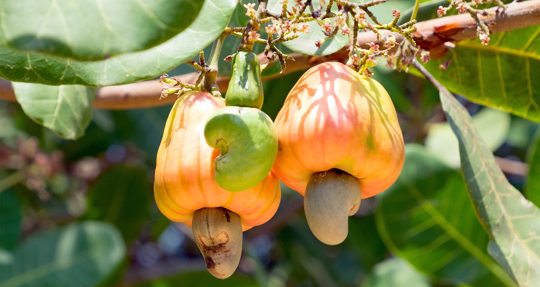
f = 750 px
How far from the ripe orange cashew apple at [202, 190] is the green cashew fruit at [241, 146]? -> Approximately 1.3 in.
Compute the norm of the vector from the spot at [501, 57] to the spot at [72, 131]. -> approx 12.2 in
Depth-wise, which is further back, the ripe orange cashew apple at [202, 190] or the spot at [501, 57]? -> The spot at [501, 57] is further away.
